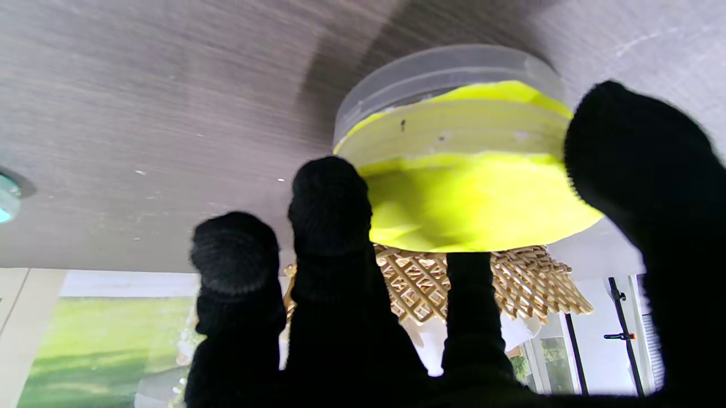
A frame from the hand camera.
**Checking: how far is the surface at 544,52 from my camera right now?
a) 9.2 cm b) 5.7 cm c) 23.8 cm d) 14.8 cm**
a) 9.2 cm

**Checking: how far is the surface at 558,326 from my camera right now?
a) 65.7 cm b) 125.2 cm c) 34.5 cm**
b) 125.2 cm

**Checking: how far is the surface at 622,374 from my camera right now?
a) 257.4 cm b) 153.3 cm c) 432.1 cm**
b) 153.3 cm

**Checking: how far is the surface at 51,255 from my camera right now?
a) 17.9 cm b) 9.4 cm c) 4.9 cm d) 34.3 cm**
d) 34.3 cm

